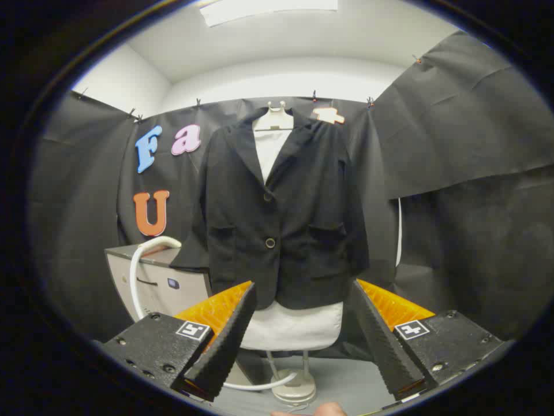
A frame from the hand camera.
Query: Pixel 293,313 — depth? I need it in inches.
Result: approx. 15.2 inches
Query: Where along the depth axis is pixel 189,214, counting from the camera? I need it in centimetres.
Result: approx. 93.7 centimetres
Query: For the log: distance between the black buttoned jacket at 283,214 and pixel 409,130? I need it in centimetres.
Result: approx. 73.8 centimetres
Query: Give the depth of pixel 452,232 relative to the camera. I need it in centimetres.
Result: approx. 46.5 centimetres
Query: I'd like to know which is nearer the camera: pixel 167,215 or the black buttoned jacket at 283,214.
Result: the black buttoned jacket at 283,214
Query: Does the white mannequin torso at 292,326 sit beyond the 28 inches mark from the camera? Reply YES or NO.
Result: NO
